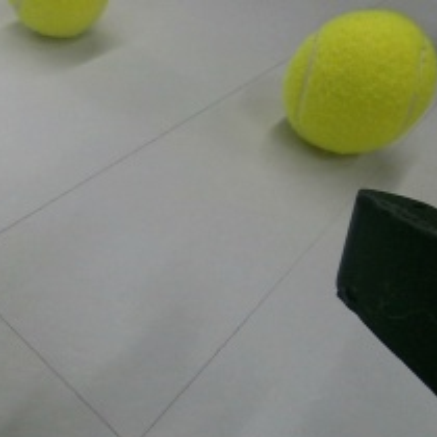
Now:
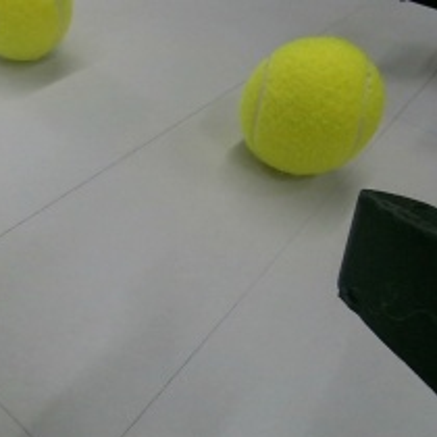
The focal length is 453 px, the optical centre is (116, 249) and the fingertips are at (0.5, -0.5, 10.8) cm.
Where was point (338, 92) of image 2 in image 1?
[391, 66]
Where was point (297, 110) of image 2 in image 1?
[347, 85]
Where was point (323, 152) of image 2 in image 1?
[372, 129]
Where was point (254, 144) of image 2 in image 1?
[299, 121]
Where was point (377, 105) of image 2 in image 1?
[431, 79]
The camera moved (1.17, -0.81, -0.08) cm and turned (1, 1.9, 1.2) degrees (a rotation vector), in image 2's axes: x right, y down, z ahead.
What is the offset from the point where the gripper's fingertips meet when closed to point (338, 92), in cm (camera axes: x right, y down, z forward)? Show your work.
Match in image 1: (391, 66)
Lens distortion: small
Without the rotation = (391, 66) rotated by (-1, -1.9, -1.2) degrees = (365, 73)
Shift in x = 365 - 338 = 27 px
Pixels from centre = 365 - 116 = 249 px
Depth = (focal length · move right - pixels from centre · move ahead) / shift = (453 · 1.17 - 249 · (-0.08)) / 27 = (530.01 - (-19.92)) / 27 = 549.93 / 27 = 20.4 cm
Right of the camera = (x - centre x) · depth / focal length = (338 - 116) · 20.4 / 453 = 10.0 cm
Down from the camera = (y - centre y) · depth / focal length = (92 - 249) · 20.4 / 453 = -7.1 cm
From the fingertips = (right, down, depth) - fingertips = (10.0, -7.1, 20.4) - (0.5, -0.5, 10.8) = (9.5, -6.6, 9.6) cm
Would closing now pinch that exact spot? no
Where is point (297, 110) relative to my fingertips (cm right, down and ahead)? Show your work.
Match in image 1: (347, 85)
Lens distortion: small
Without the rotation = (347, 85) rotated by (-1, -1.9, -1.2) degrees = (324, 92)
Shift in x = 324 - 297 = 27 px
Pixels from centre = 324 - 116 = 208 px
Depth = (focal length · move right - pixels from centre · move ahead) / shift = (453 · 1.17 - 208 · (-0.08)) / 27 = (530.01 - (-16.64)) / 27 = 546.65 / 27 = 20.2 cm
Right of the camera = (x - centre x) · depth / focal length = (297 - 116) · 20.2 / 453 = 8.1 cm
Down from the camera = (y - centre y) · depth / focal length = (110 - 249) · 20.2 / 453 = -6.2 cm
From the fingertips = (right, down, depth) - fingertips = (8.1, -6.2, 20.2) - (0.5, -0.5, 10.8) = (7.6, -5.7, 9.4) cm
Would closing now pinch that exact spot? no
